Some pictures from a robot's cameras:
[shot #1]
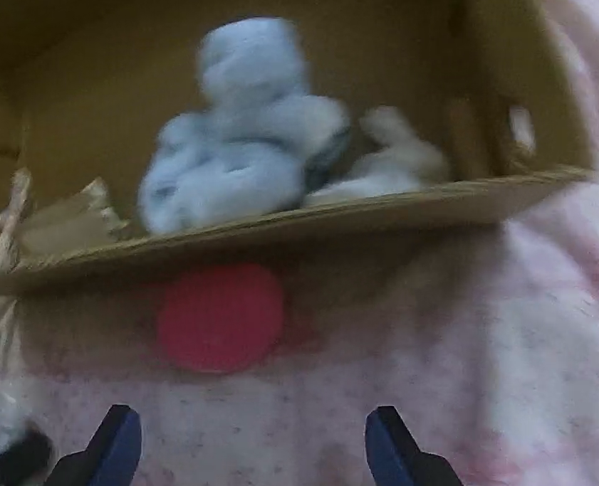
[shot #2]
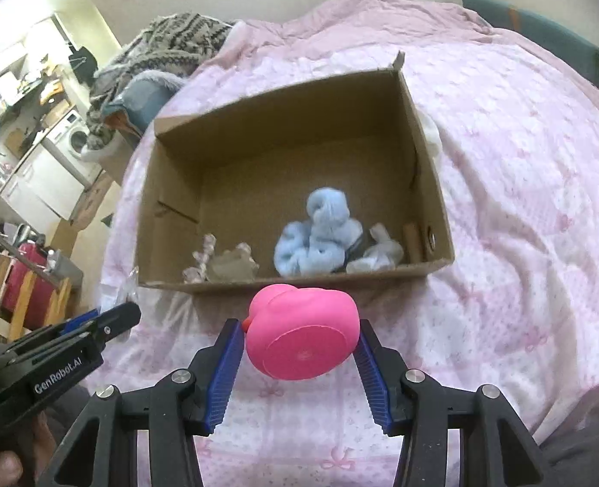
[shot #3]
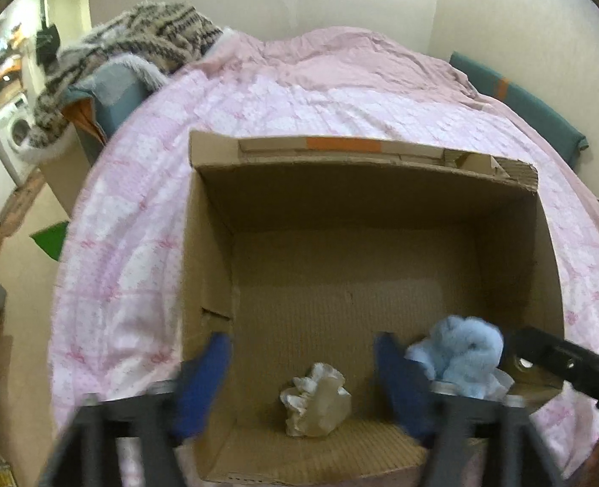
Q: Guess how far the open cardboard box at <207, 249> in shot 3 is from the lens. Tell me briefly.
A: Looks like 16.3 centimetres.
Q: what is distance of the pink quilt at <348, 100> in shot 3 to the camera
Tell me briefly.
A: Around 64.1 centimetres.
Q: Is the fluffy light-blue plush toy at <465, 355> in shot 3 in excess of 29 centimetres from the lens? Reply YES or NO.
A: NO
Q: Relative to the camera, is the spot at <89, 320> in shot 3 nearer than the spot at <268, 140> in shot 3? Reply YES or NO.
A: YES
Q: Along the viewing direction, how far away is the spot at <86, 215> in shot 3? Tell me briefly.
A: Roughly 25.3 centimetres from the viewpoint.
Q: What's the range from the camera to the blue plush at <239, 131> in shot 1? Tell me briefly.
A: The blue plush at <239, 131> in shot 1 sits about 13.6 centimetres away.
